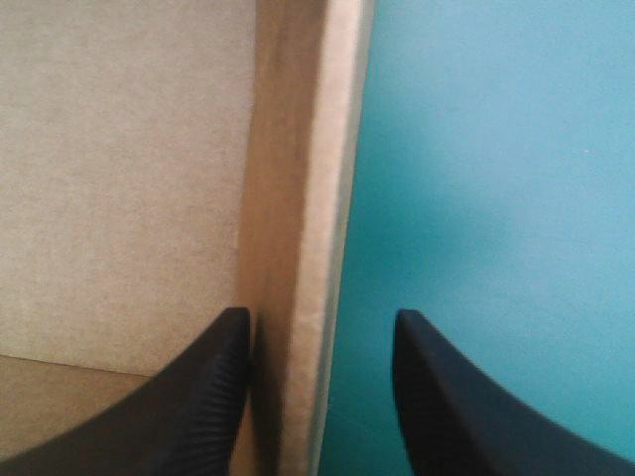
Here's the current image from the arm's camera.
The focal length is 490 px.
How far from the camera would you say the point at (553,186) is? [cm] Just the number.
16.9
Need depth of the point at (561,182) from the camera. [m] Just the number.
0.169
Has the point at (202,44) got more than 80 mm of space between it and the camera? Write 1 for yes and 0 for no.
1
